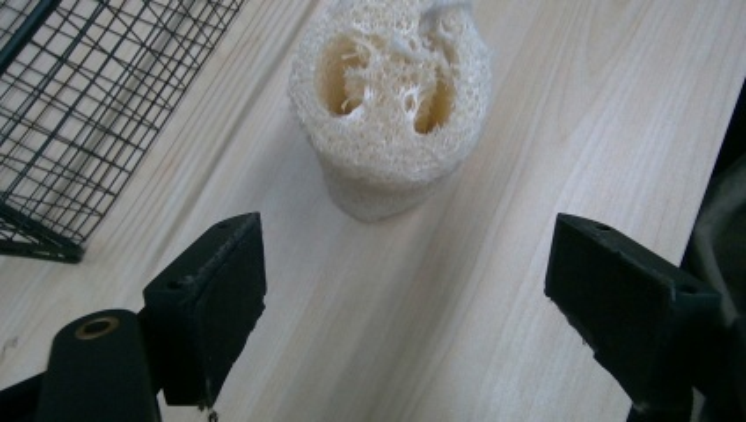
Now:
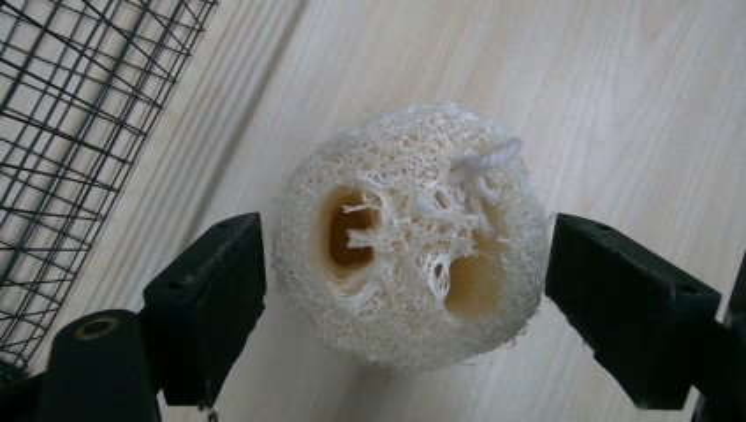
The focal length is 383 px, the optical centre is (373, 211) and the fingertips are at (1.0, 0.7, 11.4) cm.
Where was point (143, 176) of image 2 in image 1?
[192, 100]
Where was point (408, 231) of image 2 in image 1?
[387, 64]
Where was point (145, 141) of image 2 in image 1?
[197, 73]
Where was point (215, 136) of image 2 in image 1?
[252, 72]
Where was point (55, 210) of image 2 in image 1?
[120, 125]
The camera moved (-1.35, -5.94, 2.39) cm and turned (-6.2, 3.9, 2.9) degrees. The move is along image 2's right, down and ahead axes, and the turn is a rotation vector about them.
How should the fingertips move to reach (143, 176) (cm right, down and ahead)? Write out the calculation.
In image 1: (192, 100)
Lens distortion: small
Corrected for the turn = (192, 100) rotated by (6.2, -3.9, -2.9) degrees = (144, 59)
Shift in y = 59 − 176 = -117 px
Pixels from centre = 59 − 211 = -152 px
Depth = (focal length × move down − pixels from centre × move ahead) ÷ shift = (383 × (-5.94) − (-152) × 2.39) ÷ (-117) = (-2275.02 − (-363.28)) ÷ (-117) = -1911.74 ÷ (-117) = 16.3 cm
Right of the camera = (x − centre x) × depth ÷ focal length = (143 − 373) × 16.3 ÷ 383 = -9.8 cm
Down from the camera = (y − centre y) × depth ÷ focal length = (176 − 211) × 16.3 ÷ 383 = -1.5 cm
From the fingertips = (right, down, depth) − fingertips = (-9.8, -1.5, 16.3) − (1.0, 0.7, 11.4) = (-10.8, -2.2, 4.9) cm
Between the fingers? no
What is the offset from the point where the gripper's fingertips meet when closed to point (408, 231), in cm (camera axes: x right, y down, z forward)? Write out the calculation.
In image 1: (387, 64)
Lens distortion: small
Corrected for the turn = (387, 64) rotated by (6.2, -3.9, -2.9) degrees = (352, 14)
Shift in y = 14 − 231 = -217 px
Pixels from centre = 14 − 211 = -197 px
Depth = (focal length × move down − pixels from centre × move ahead) ÷ shift = (383 × (-5.94) − (-197) × 2.39) ÷ (-217) = (-2275.02 − (-470.83)) ÷ (-217) = -1804.19 ÷ (-217) = 8.3 cm
Right of the camera = (x − centre x) × depth ÷ focal length = (408 − 373) × 8.3 ÷ 383 = 0.8 cm
Down from the camera = (y − centre y) × depth ÷ focal length = (231 − 211) × 8.3 ÷ 383 = 0.4 cm
From the fingertips = (right, down, depth) − fingertips = (0.8, 0.4, 8.3) − (1.0, 0.7, 11.4) = (-0.2, -0.3, -3.1) cm
Between the fingers? maybe
